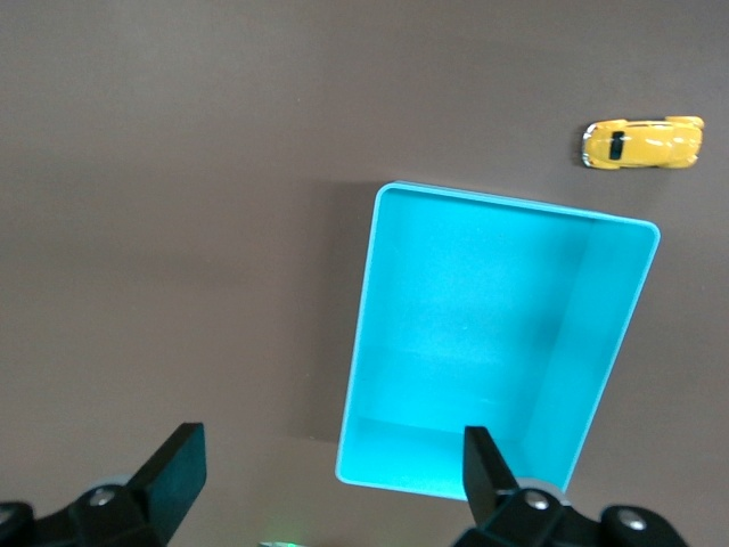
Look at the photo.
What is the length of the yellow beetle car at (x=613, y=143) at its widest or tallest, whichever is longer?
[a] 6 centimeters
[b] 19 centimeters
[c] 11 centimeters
c
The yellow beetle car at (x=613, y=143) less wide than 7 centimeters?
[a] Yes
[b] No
a
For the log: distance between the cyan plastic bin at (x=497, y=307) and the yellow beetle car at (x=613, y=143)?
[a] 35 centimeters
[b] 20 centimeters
b
